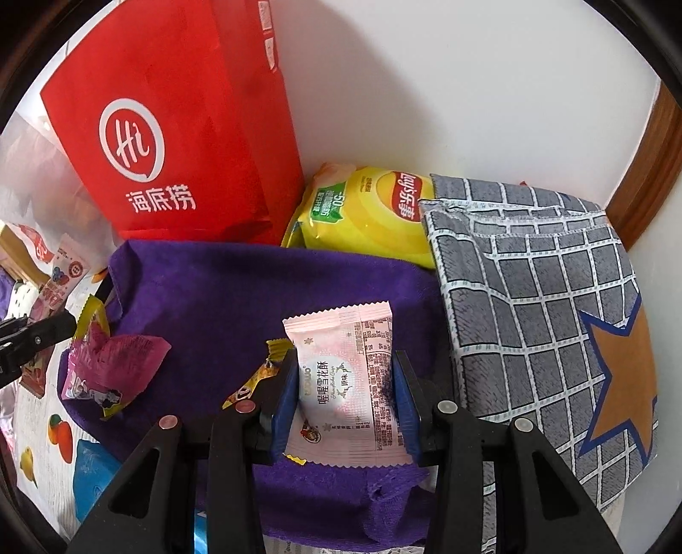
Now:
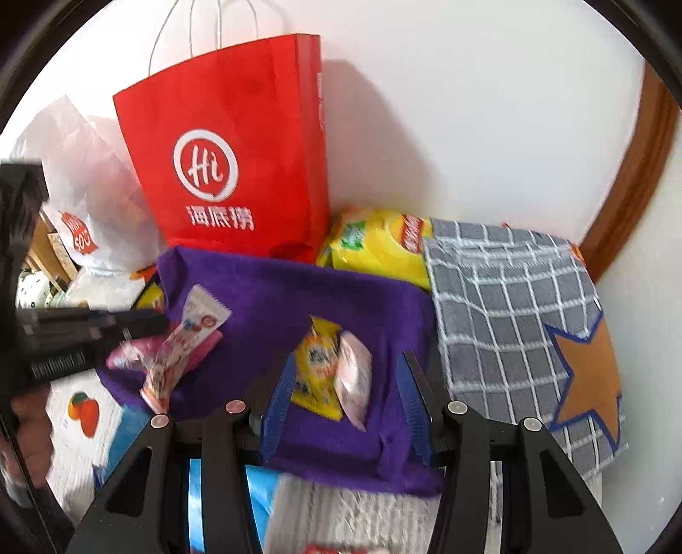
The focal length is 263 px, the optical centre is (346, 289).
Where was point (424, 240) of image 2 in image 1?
[423, 203]
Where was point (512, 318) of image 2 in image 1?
[542, 306]
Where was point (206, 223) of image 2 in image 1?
[148, 208]
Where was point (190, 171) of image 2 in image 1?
[118, 151]
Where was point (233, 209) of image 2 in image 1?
[170, 188]
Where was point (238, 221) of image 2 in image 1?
[178, 202]
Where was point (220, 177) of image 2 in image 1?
[147, 151]
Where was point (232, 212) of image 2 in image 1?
[170, 191]
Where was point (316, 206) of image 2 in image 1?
[271, 168]
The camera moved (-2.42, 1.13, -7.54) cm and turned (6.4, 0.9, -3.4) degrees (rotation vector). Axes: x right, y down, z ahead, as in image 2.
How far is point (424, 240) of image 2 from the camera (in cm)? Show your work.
In image 1: (423, 203)
Lens distortion: small
With the camera's turn undone = (423, 203) rotated by (-6.4, -0.9, 3.4) degrees = (420, 239)
Parallax in x = 420 − 424 = -4 px, too small to triangulate
Estimated depth ≈ 28.3 cm
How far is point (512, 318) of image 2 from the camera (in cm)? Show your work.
In image 1: (542, 306)
Lens distortion: too large to triangulate
Estimated depth ≈ 25.5 cm
